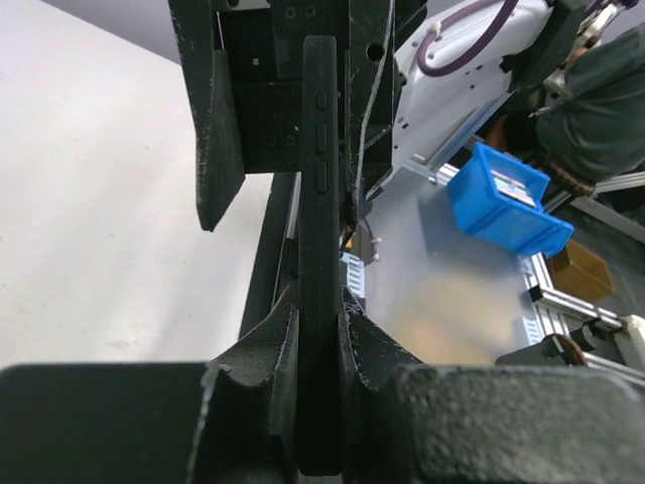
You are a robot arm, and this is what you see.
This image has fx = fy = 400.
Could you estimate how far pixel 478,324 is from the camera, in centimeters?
around 66.3 centimeters
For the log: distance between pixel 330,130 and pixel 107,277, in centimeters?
around 38.3 centimeters
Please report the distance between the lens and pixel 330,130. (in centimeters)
around 12.9 centimeters
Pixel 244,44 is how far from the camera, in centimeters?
around 20.3 centimeters
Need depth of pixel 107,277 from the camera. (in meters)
around 0.422 meters
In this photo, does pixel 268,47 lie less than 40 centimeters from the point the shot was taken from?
yes
